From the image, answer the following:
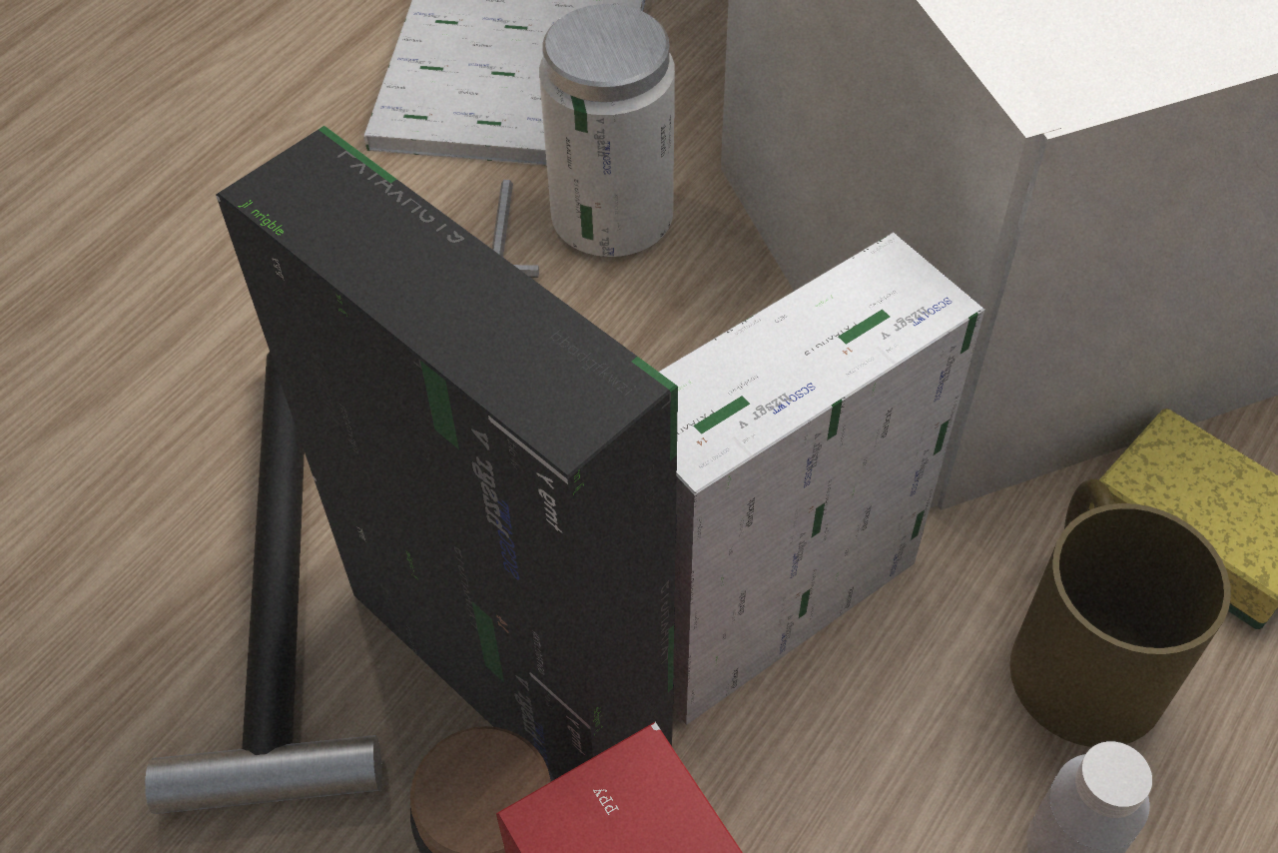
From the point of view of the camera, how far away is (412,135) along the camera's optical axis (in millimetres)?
979

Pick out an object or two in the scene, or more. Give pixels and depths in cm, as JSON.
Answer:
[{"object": "hex key", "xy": [502, 227], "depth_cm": 93.6}, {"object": "box", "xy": [809, 459], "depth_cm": 60.8}]

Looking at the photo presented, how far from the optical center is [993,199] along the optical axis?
62.7cm

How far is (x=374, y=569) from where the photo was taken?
712 millimetres

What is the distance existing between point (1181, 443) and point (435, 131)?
0.52 meters

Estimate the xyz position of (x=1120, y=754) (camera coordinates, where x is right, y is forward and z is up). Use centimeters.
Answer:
(21.2, 63.0, -14.4)

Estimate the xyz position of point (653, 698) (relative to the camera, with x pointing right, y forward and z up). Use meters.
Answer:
(0.007, 0.651, -0.124)

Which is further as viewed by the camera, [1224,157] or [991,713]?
[991,713]

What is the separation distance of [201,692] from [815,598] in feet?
1.06

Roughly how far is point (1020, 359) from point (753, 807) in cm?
25.9

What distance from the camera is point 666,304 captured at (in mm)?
904

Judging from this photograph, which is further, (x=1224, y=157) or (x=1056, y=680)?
(x=1056, y=680)

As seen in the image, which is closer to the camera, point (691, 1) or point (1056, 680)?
point (1056, 680)

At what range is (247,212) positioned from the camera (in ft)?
1.74

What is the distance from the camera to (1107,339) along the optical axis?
730mm

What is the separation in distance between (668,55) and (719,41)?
23.7cm

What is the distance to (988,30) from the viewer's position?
0.63 metres

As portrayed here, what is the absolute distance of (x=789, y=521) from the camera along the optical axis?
0.64 metres
